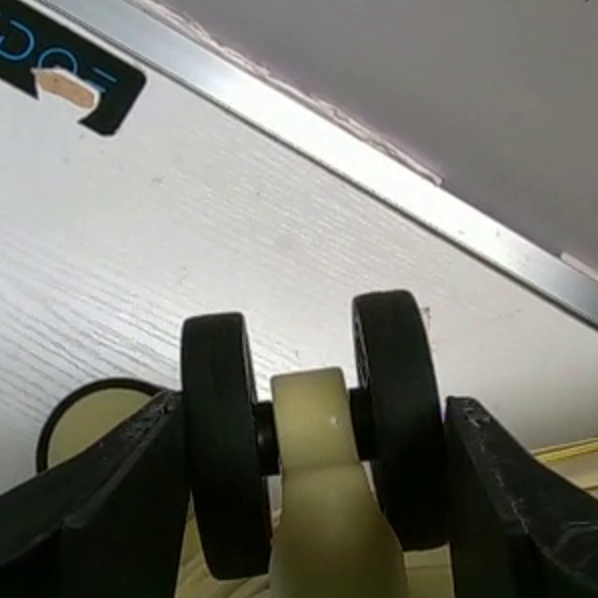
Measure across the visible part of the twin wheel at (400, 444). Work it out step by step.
Actual size ≈ 4.8 cm
Edges: (384, 293), (412, 549)
Size in the image = sqrt((412 - 384)^2 + (549 - 293)^2) = 258 px
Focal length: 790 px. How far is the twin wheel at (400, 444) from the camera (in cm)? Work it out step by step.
Distance from the camera = focal length * actual size / size in the image = 790 * 4.8 / 258 = 14.7 cm
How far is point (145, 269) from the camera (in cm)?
32.2
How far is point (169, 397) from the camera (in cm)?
14.2
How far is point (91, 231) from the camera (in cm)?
31.7
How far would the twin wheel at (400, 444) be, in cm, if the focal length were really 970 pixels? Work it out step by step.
Distance from the camera = focal length * actual size / size in the image = 970 * 4.8 / 258 = 18.0 cm
